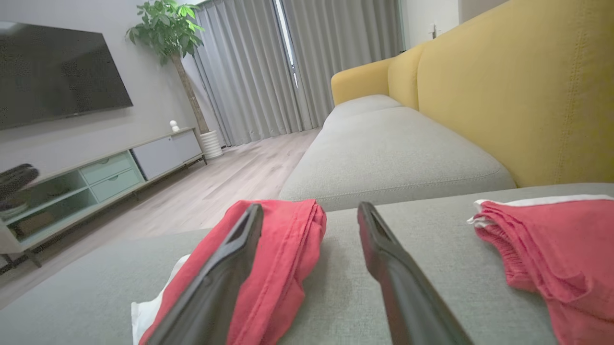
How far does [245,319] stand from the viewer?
182 millimetres

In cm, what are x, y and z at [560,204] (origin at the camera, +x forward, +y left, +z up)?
(22.9, -25.6, -1.3)

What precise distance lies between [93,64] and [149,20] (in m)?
1.052

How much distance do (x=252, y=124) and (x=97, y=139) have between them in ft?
6.734

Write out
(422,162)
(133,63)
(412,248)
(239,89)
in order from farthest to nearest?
(239,89), (133,63), (422,162), (412,248)

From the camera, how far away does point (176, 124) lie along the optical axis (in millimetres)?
2857

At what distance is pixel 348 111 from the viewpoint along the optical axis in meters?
1.693

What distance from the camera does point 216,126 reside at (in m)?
3.805

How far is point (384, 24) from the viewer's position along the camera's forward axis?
2927mm

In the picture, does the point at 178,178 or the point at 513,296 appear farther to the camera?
the point at 178,178

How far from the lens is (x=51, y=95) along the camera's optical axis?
1.713 metres

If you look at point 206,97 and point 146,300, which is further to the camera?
point 206,97

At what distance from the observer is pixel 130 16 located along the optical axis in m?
2.567

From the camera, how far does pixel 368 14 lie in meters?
2.917

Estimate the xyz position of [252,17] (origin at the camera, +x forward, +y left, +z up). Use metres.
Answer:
(3.170, 0.749, 2.375)

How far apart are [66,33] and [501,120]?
3.021 meters

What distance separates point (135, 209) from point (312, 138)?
6.388 ft

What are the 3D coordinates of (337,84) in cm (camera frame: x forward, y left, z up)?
(258.5, -33.7, 117.5)

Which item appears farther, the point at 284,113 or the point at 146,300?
the point at 284,113

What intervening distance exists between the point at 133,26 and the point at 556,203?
3748 millimetres

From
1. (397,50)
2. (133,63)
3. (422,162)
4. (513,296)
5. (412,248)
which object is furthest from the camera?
(397,50)

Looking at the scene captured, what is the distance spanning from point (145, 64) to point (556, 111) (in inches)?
139.08

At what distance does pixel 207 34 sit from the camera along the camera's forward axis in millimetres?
3352
